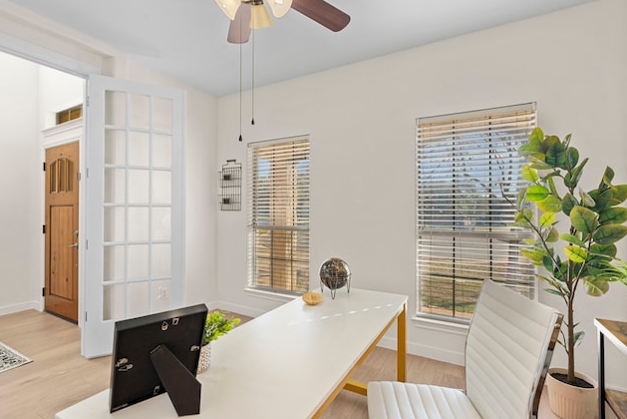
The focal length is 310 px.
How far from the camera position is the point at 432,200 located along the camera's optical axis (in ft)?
8.75

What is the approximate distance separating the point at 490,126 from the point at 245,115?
2623 millimetres

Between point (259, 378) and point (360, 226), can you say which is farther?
point (360, 226)

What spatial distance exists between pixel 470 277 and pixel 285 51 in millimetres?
2535

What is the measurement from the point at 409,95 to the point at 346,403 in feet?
8.16

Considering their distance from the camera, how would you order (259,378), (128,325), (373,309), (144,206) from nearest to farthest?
(128,325) → (259,378) → (373,309) → (144,206)

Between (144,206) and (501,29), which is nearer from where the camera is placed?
(501,29)

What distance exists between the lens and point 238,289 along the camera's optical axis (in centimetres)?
381

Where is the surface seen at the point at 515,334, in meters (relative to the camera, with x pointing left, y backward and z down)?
(-0.70, -1.07, 0.43)

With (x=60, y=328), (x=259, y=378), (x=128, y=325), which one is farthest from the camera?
(x=60, y=328)

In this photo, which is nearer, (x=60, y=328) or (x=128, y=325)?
(x=128, y=325)

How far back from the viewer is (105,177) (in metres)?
2.75

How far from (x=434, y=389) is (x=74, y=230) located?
4.03 metres

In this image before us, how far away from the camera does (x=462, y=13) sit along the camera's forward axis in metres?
2.25

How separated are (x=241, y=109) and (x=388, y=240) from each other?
7.75 feet

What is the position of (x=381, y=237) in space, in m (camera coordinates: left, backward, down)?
(-0.63, -2.87, 0.26)

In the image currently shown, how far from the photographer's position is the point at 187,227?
3.65 metres

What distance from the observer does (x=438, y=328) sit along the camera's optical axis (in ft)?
8.60

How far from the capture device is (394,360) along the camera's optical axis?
2643 millimetres

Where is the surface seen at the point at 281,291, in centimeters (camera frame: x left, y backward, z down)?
(36, -355, 94)

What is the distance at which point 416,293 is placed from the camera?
272 centimetres

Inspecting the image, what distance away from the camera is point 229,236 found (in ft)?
12.7

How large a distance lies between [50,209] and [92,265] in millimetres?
2007
